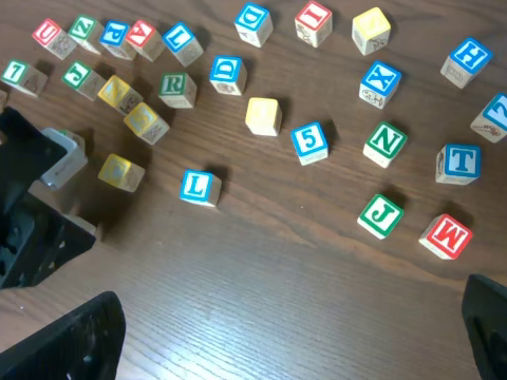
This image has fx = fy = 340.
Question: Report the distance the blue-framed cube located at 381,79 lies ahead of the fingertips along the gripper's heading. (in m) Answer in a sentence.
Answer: Along the gripper's pointing direction, the blue-framed cube located at 381,79 lies ahead of the fingertips by 0.284 m.

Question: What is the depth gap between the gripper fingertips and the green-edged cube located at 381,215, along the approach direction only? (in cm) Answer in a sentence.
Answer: The forward distance from the fingertips along the gripper's pointing direction to the green-edged cube located at 381,215 is 20.4 cm.

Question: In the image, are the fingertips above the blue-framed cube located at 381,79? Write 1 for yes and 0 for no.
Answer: 0.

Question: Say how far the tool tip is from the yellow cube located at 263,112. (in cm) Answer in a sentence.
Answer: From the fingertips, the distance to the yellow cube located at 263,112 comes to 28.3 cm.

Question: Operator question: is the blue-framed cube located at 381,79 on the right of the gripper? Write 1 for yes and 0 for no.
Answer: 1

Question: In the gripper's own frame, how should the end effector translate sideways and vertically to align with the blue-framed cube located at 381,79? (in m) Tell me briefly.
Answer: The gripper should go 0.097 m right and 0.028 m up.

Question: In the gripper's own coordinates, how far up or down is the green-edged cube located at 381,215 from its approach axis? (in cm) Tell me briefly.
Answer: Move 8.2 cm down.

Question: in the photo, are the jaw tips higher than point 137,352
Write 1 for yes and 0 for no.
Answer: 1.

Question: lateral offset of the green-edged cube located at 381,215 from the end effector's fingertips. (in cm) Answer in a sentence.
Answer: The horizontal offset in the image from the tool tip to the green-edged cube located at 381,215 is 8.9 cm right.

